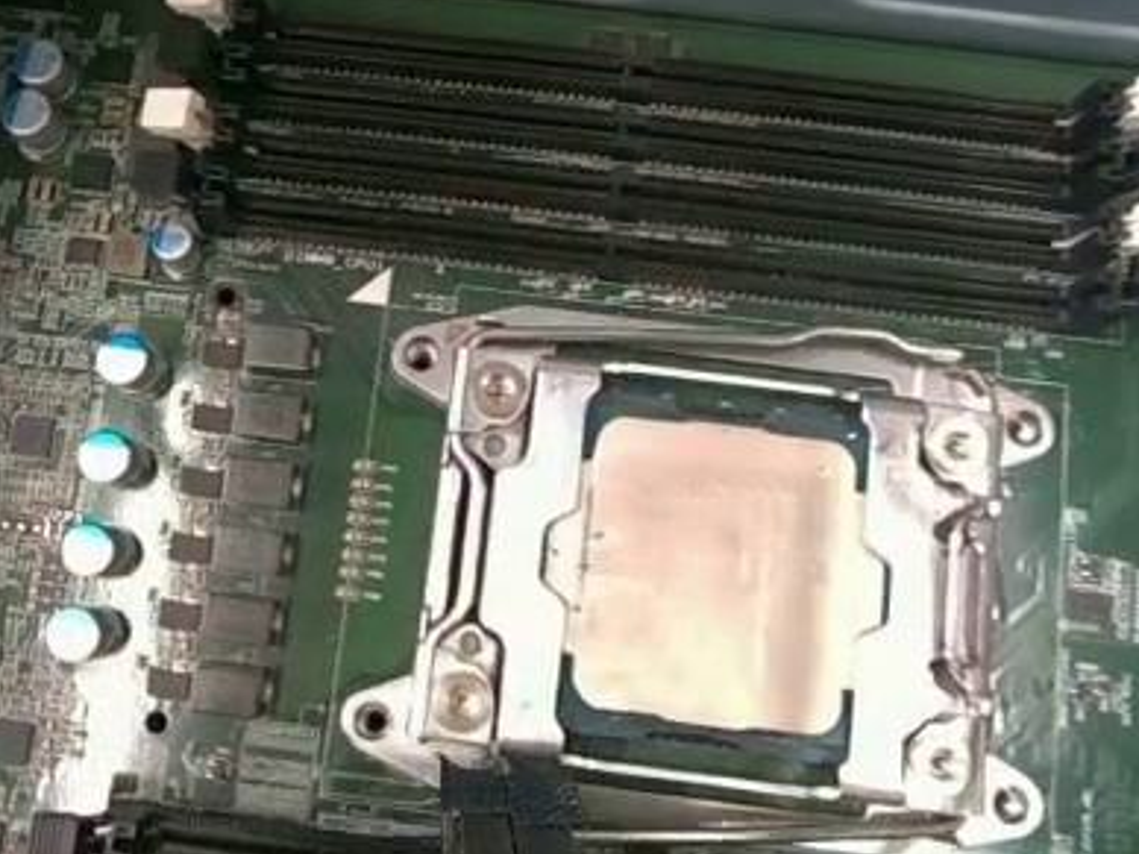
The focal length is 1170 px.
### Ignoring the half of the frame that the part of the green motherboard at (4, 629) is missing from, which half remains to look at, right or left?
Left

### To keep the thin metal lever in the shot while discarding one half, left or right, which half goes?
Left

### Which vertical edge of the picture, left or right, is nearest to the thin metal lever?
Right

